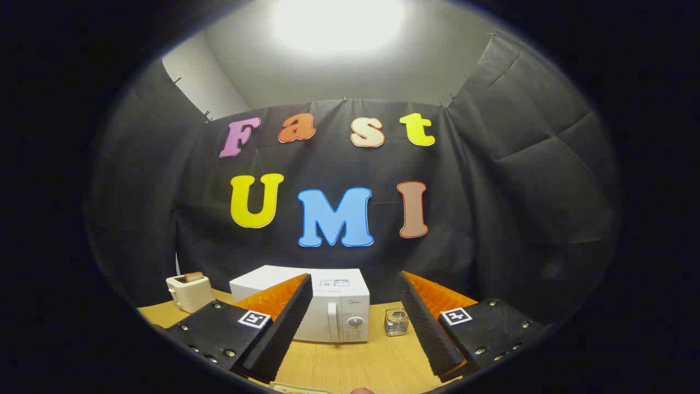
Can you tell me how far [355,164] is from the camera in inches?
33.27

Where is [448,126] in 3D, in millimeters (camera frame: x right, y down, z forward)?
(538, -517, 844)

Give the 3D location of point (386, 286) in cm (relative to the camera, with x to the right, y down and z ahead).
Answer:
(14.3, 43.4, 73.5)

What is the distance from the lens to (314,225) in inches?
31.14

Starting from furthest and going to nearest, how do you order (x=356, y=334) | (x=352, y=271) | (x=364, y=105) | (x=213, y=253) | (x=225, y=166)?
1. (x=364, y=105)
2. (x=225, y=166)
3. (x=213, y=253)
4. (x=352, y=271)
5. (x=356, y=334)

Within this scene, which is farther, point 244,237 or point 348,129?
point 348,129

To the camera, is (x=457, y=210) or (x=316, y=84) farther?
(x=316, y=84)

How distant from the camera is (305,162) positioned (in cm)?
85.1

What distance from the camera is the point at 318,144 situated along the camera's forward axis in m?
0.87

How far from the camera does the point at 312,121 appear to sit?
902 millimetres

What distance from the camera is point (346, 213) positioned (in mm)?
803

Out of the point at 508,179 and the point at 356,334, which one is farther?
the point at 508,179

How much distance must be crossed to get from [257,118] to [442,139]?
1130 millimetres

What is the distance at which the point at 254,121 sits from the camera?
2.960 ft

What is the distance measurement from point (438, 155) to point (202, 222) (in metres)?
1.36

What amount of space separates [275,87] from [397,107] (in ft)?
5.98

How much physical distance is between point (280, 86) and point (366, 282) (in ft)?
8.33

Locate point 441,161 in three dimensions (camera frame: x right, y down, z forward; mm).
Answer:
(437, -248, 817)

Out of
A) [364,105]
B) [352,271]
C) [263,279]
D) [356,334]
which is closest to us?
[356,334]

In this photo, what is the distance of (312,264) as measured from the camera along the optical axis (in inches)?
29.87

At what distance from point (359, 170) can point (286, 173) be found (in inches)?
14.36

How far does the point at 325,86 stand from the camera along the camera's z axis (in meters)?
1.73

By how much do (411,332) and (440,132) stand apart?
3.553 feet
